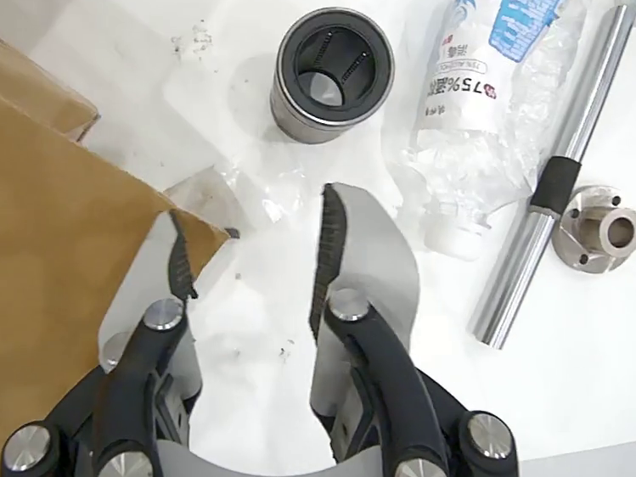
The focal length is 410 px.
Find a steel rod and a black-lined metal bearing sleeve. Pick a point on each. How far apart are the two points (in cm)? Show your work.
Steel rod: pixel (554, 171), depth: about 24.6 cm
Black-lined metal bearing sleeve: pixel (331, 72), depth: about 23.1 cm
Offset in the image plane: about 15.0 cm
Depth offset = 24.6 - 23.1 = 1.5 cm
Straight-line distance = sqrt(offset in the image plane^2 + depth offset^2) = sqrt(15.0^2 + 1.5^2) = 15.1 cm
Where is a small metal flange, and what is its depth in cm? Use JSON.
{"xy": [596, 234], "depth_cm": 24.1}
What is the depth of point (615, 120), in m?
0.261
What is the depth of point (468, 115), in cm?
20.0
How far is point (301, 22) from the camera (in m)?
0.174
